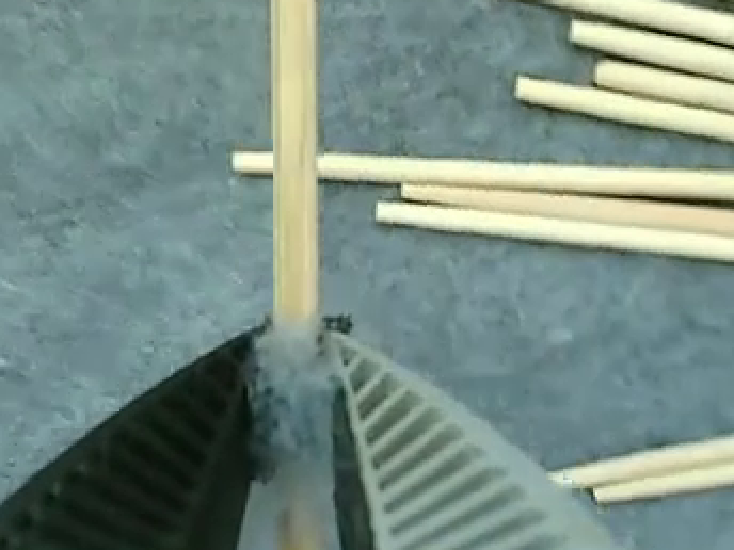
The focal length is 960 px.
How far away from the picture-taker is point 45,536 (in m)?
0.093

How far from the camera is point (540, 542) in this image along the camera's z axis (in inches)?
3.65

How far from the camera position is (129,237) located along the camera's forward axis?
222 mm

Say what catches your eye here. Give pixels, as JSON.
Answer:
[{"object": "single chopstick", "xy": [293, 15]}]

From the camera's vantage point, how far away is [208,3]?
7.92 inches

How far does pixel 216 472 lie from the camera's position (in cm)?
10.8

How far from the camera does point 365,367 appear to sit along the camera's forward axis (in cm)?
12.5

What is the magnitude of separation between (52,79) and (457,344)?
11.0 centimetres

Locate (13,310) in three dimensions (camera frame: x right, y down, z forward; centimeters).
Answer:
(-8.6, 0.9, 23.2)

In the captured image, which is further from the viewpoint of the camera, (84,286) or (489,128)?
(84,286)

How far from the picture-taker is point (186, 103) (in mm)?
209

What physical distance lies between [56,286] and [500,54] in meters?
0.117

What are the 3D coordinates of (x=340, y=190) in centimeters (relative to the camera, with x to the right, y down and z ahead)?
(-0.6, -1.9, 21.4)

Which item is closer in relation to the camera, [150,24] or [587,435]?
[150,24]

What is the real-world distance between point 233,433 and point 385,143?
106 mm

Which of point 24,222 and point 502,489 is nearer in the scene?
point 502,489

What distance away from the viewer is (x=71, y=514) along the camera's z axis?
97 millimetres

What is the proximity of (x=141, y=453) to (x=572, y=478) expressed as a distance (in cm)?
15.0
